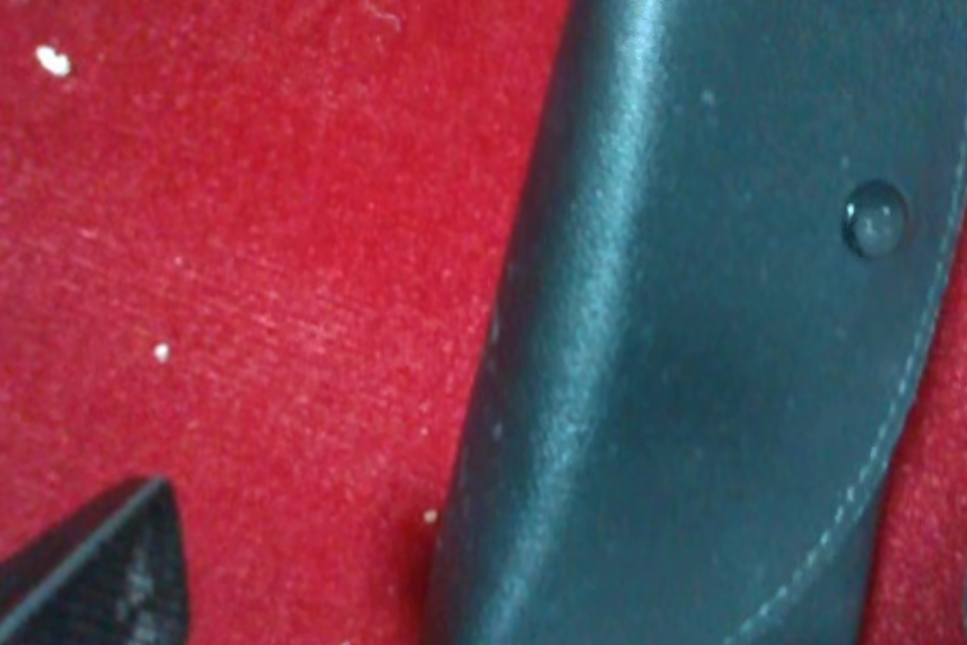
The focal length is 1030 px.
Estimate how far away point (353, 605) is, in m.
0.180
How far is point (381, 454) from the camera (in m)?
0.177
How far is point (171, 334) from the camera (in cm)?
17.5
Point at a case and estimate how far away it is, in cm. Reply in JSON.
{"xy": [745, 251], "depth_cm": 13.5}
